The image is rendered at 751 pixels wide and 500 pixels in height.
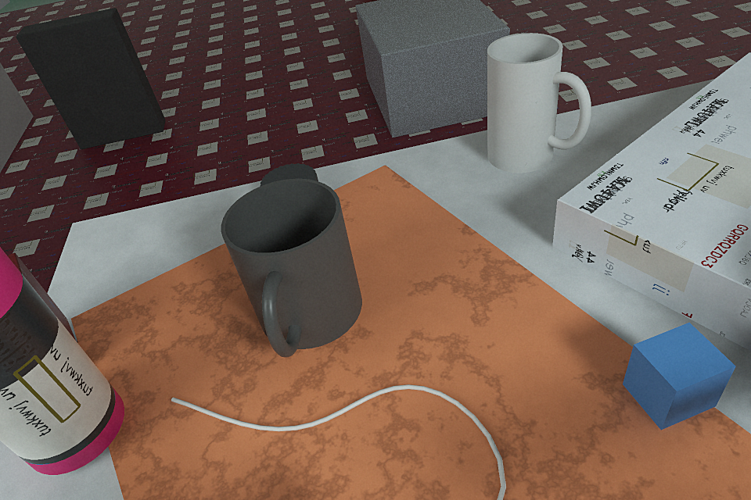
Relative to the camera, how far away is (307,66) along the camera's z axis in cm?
267.8

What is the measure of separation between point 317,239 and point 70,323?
10.62 inches

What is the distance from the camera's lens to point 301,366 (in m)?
0.416

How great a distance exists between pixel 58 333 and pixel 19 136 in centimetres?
265.8

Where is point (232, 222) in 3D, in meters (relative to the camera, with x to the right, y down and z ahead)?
(-0.105, -0.020, 0.406)

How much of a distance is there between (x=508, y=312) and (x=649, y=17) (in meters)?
2.664

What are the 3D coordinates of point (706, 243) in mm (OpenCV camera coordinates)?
(229, -5, 383)

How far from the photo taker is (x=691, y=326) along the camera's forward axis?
0.343 metres

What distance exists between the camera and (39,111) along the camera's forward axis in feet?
8.932

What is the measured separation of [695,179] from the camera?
0.435 metres

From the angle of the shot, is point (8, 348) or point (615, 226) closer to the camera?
point (8, 348)

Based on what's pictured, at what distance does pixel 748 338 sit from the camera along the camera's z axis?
37.1 centimetres

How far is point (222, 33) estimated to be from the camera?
3170 millimetres

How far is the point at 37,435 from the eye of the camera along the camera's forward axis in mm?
346

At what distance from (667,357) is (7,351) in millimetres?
379

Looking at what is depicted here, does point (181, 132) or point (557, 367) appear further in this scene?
point (181, 132)
